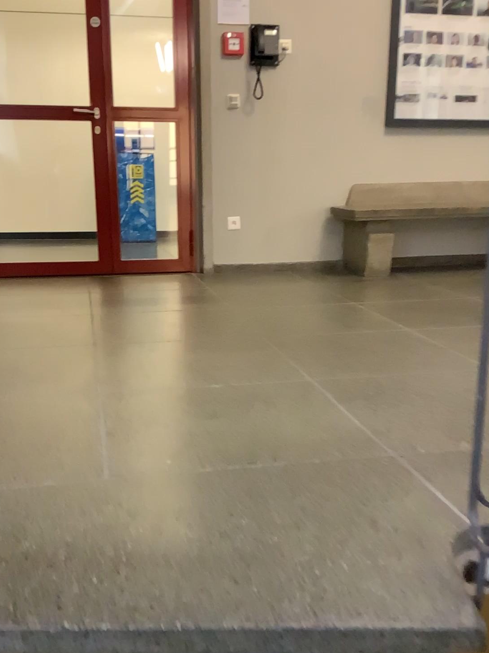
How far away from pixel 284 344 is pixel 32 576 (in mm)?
1791

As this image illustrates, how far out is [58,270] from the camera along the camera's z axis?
487cm

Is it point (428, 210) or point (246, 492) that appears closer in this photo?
point (246, 492)

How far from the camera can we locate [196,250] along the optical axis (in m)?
4.92

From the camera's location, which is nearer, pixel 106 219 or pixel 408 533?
pixel 408 533

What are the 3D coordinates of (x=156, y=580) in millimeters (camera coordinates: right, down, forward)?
(-155, 447, 1245)

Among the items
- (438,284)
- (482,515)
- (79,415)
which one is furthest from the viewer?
(438,284)

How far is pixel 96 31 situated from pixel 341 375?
3.18 m

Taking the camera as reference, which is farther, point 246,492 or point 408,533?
point 246,492

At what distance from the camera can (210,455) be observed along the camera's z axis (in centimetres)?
179

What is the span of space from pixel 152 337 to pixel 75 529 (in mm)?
1644

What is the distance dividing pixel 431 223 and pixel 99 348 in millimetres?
2650

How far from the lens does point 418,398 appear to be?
224 centimetres

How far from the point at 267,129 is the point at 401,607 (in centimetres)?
418

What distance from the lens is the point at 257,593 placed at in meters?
1.21

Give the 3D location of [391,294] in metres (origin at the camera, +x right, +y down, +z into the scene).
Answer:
(0.83, -0.18, 4.06)

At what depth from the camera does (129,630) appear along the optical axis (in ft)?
3.72

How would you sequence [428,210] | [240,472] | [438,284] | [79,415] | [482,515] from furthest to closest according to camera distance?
[428,210] → [438,284] → [79,415] → [240,472] → [482,515]

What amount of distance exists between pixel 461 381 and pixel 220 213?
286 cm

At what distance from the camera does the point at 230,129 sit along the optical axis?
16.1ft

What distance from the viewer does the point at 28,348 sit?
288cm

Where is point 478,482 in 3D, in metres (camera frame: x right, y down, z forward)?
(0.55, 0.36, 1.67)

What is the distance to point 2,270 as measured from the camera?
4.85m
